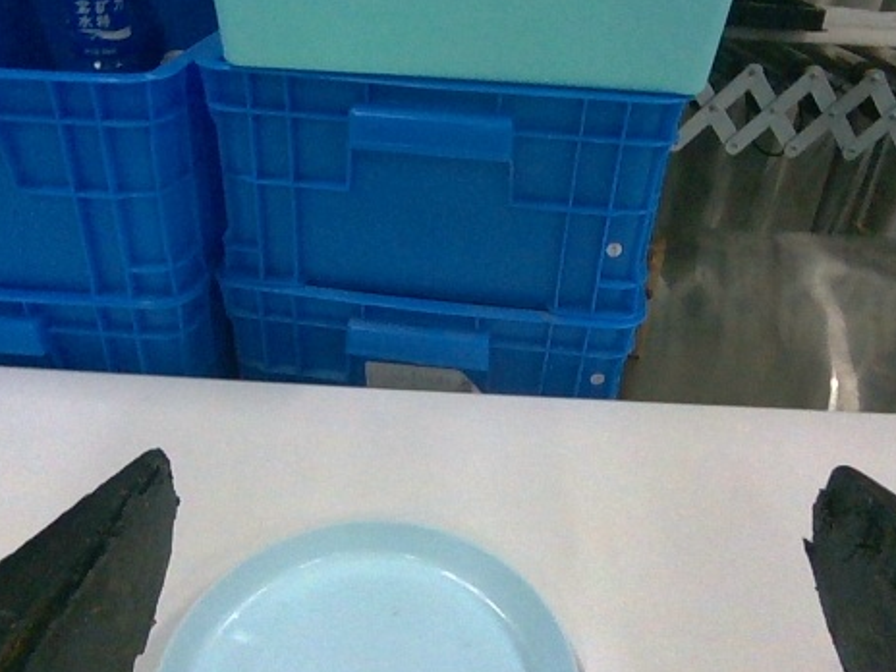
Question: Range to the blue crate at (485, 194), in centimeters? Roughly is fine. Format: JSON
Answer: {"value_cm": 52}

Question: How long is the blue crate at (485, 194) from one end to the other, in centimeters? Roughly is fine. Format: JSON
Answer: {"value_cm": 29}

